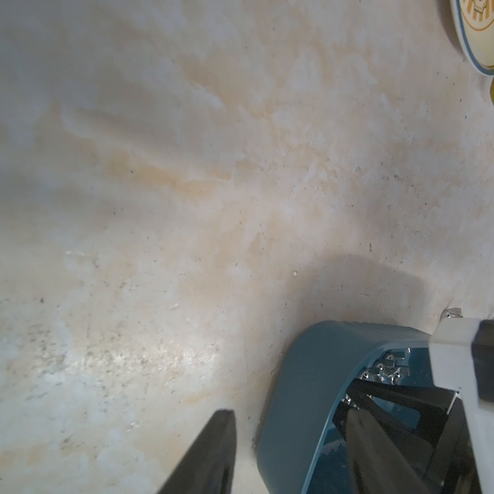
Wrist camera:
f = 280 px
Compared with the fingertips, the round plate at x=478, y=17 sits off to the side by 7.0 inches to the right.
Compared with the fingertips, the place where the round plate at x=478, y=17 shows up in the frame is higher.
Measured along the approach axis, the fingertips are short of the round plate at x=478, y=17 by 9.9 inches.
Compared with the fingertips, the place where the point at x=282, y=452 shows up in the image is lower.
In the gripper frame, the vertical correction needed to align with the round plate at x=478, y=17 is 6.1 inches up.
